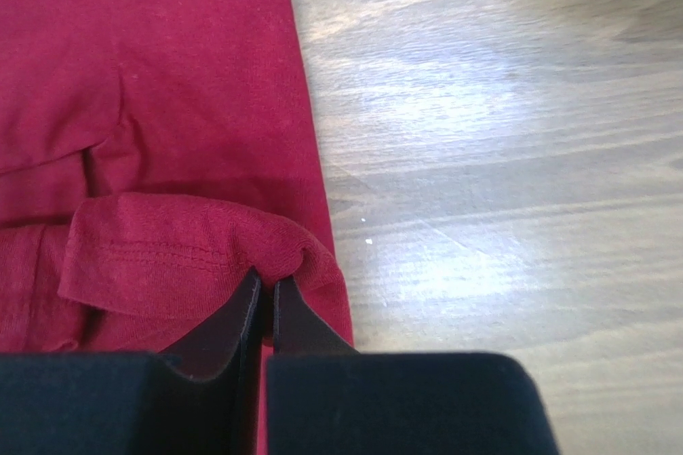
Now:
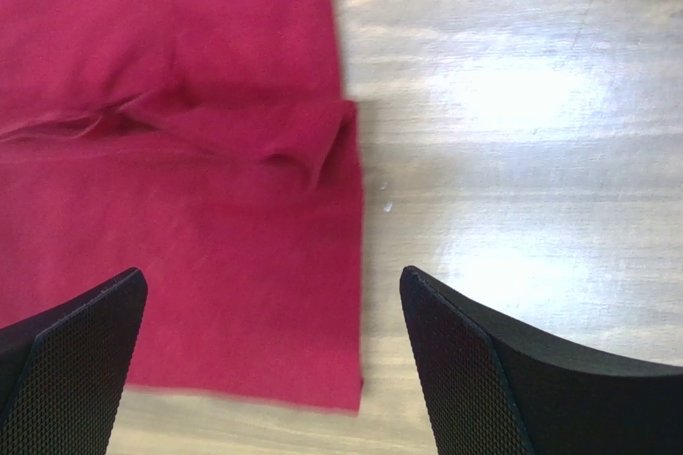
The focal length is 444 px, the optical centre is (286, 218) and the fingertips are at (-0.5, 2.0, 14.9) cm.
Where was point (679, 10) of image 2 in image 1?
[619, 33]
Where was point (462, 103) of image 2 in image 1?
[434, 129]
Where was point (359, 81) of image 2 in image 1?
[329, 114]
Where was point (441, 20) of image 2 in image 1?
[406, 49]
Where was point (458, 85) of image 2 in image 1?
[428, 112]
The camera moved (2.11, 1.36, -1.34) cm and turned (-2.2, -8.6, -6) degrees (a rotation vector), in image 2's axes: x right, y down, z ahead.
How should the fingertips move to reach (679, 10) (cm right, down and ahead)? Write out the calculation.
In image 1: (619, 33)
Lens distortion: small
Corrected for the turn = (619, 33) rotated by (2.2, 8.6, 6) degrees = (767, 30)
Parallax in x = 767 − 679 = 88 px
Pixels from centre = 767 − 286 = 481 px
Depth = (focal length × move right − pixels from centre × move ahead) ÷ parallax = (444 × 2.11 − 481 × (-1.34)) ÷ 88 = (936.84 − (-644.54)) ÷ 88 = 1581.38 ÷ 88 = 18.0 cm
Right of the camera ≈ 16.1 cm
Down from the camera ≈ -8.5 cm
From the fingertips = (right, down, depth) − fingertips = (16.1, -8.5, 18.0) − (-0.5, 2.0, 14.9) = (16.6, -10.5, 3.1) cm
Between the fingers? no
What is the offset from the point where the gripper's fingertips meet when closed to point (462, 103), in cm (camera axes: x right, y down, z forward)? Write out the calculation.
In image 1: (434, 129)
Lens distortion: small
Corrected for the turn = (434, 129) rotated by (2.2, 8.6, 6) degrees = (524, 125)
Parallax in x = 524 − 462 = 62 px
Pixels from centre = 524 − 286 = 238 px
Depth = (focal length × move right − pixels from centre × move ahead) ÷ parallax = (444 × 2.11 − 238 × (-1.34)) ÷ 62 = (936.84 − (-318.92)) ÷ 62 = 1255.76 ÷ 62 = 20.3 cm
Right of the camera = (x − centre x) × depth ÷ focal length = (462 − 286) × 20.3 ÷ 444 = 8.0 cm
Down from the camera = (y − centre y) × depth ÷ focal length = (103 − 218) × 20.3 ÷ 444 = -5.3 cm
From the fingertips = (right, down, depth) − fingertips = (8.0, -5.3, 20.3) − (-0.5, 2.0, 14.9) = (8.5, -7.3, 5.4) cm
Between the fingers? no
